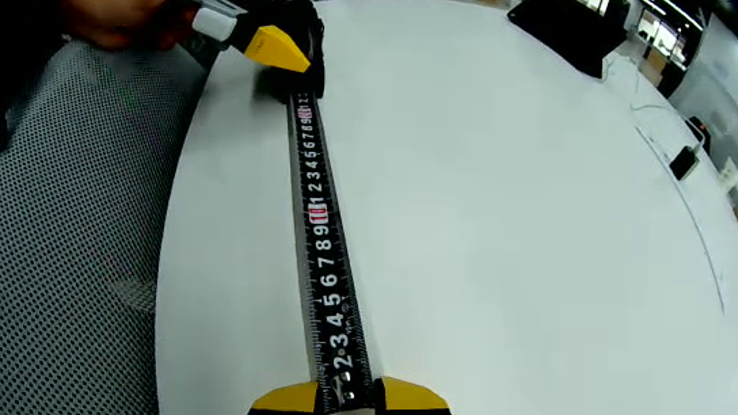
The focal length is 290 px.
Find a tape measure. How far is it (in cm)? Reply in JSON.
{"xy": [334, 322], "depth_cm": 12.3}
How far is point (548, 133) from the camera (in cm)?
20.5
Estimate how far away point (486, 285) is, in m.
0.147
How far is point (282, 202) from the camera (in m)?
0.177
